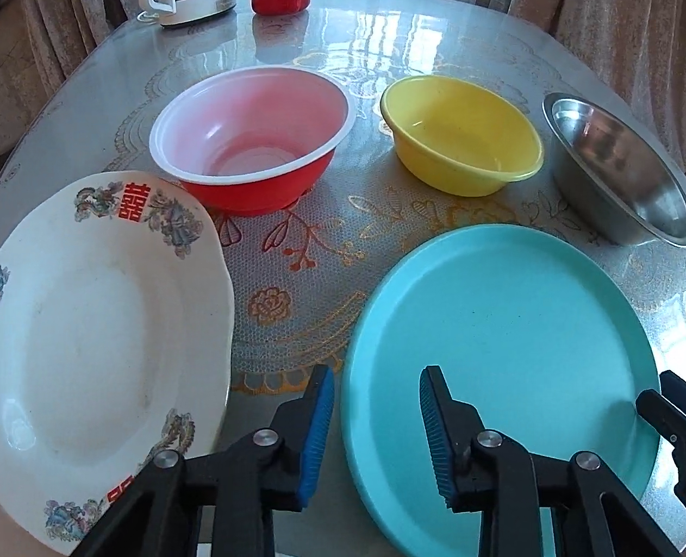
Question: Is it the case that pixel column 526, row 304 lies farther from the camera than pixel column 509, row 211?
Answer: No

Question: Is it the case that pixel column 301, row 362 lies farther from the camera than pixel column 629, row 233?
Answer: No

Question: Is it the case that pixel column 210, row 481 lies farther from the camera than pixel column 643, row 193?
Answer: No

